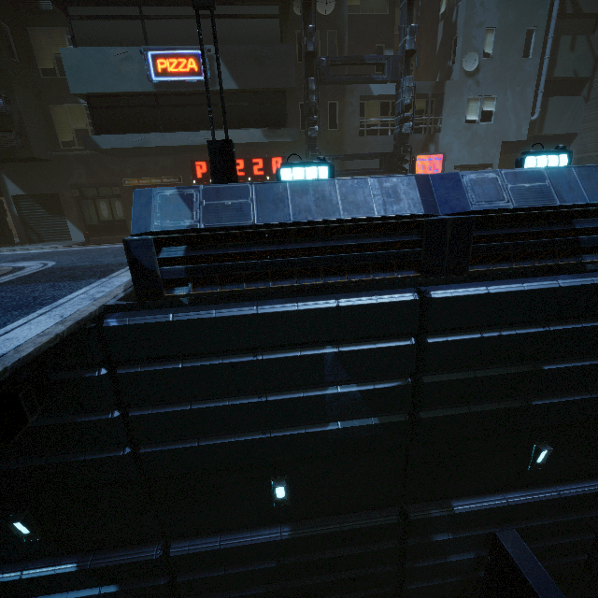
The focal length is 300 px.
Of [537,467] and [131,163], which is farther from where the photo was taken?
[131,163]

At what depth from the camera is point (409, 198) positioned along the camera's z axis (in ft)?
19.0

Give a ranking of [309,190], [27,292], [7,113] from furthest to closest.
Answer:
[7,113]
[27,292]
[309,190]

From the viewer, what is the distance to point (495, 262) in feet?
20.3

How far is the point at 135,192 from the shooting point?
19.0ft

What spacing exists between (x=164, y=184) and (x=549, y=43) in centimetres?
2183

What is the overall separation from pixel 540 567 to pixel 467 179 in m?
9.37

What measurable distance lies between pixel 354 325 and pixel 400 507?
5.90m

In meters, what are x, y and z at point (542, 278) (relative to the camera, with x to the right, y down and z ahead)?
(5.01, -0.41, 6.15)

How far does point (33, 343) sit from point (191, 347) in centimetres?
219

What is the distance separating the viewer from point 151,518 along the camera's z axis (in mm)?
7000

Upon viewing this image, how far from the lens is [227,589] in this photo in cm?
776

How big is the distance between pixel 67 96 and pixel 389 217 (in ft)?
57.3

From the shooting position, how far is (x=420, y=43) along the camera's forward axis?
19000 mm

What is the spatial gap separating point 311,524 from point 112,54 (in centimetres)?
1749

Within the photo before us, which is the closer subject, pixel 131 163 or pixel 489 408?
pixel 489 408

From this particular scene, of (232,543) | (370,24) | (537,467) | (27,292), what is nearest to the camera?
(27,292)

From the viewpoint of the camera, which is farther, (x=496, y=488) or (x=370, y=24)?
(x=370, y=24)

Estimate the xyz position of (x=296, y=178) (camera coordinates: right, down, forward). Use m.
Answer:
(-0.05, -2.68, 6.68)

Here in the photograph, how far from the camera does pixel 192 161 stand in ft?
51.0

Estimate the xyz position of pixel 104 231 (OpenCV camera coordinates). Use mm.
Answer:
(-10914, -3795, 16750)

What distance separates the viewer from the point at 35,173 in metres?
15.2

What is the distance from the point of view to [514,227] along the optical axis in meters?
5.95
